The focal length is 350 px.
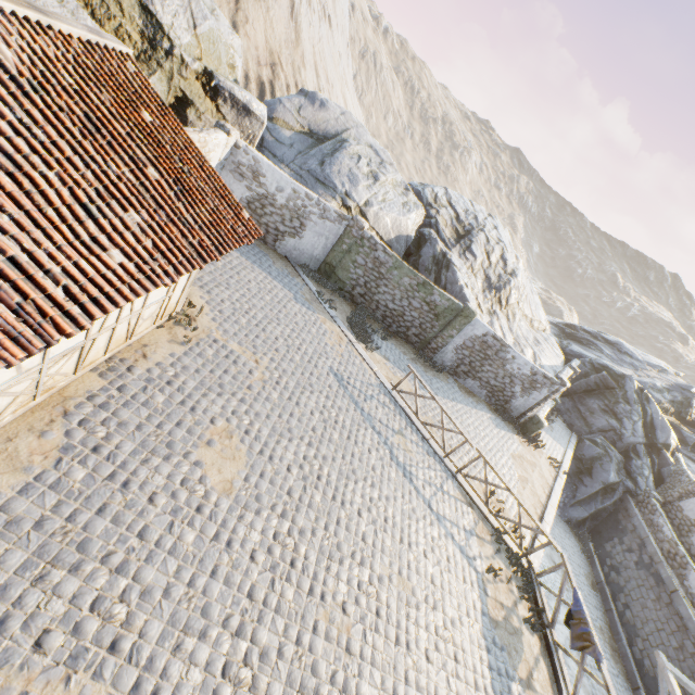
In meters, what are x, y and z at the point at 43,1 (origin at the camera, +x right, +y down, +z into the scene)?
(-7.42, -8.45, 8.49)

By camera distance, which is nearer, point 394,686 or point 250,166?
point 394,686

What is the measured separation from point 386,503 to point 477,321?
10.0 metres

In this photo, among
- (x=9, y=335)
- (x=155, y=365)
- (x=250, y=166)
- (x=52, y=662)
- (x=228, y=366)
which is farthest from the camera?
(x=250, y=166)

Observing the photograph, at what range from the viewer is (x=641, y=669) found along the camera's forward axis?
14.7m

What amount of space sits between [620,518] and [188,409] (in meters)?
24.7

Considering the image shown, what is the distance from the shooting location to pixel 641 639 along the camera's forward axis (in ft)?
50.6

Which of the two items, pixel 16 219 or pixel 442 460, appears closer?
pixel 16 219

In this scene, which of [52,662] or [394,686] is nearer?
[52,662]

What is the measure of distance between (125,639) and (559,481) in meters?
17.2

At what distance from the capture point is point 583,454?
21.5 m

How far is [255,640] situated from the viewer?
5.33 metres

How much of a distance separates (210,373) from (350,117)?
17.7 meters

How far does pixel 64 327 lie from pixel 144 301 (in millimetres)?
3745

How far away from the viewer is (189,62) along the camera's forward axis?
39.1 feet

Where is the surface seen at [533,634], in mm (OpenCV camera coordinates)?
(4685, 7226, 8742)

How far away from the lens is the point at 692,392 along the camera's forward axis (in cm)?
2688

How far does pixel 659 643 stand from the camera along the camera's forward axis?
14.9 m

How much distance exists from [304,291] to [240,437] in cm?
802

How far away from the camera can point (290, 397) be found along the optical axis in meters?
9.51

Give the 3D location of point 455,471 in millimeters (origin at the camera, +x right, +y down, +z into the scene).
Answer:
(3600, 4143, 11578)

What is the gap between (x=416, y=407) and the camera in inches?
485

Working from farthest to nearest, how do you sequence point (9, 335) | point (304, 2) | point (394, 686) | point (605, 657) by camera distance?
1. point (304, 2)
2. point (605, 657)
3. point (394, 686)
4. point (9, 335)
